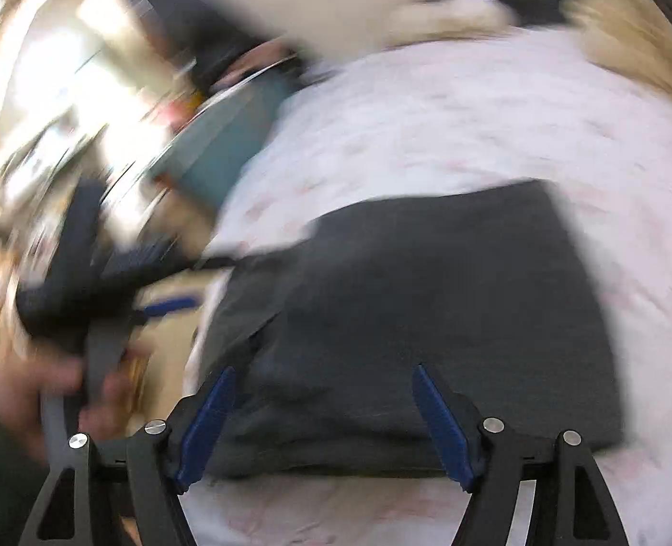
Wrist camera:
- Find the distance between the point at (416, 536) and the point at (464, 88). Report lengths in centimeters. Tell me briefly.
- That's roughly 80.8 centimeters.
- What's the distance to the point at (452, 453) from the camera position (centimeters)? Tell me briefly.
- Approximately 7.1 centimeters.
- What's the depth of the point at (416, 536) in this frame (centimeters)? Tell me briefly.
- Roughly 15.0 centimeters from the viewpoint.
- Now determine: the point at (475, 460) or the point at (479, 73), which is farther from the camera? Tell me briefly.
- Looks like the point at (479, 73).
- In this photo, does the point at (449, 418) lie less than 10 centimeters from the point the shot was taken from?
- yes
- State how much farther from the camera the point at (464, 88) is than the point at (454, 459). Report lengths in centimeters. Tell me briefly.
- It's 49.2 centimeters farther away.
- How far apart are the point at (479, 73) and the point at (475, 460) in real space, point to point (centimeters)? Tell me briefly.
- I get 86.4 centimeters.
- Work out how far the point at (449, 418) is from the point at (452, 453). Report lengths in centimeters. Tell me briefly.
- Around 1.2 centimeters.
